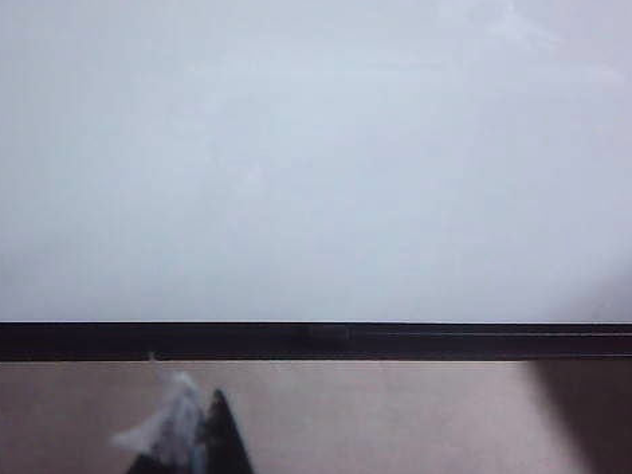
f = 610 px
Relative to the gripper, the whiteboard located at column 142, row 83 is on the left.
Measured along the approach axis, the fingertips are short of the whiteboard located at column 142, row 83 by 12 inches.
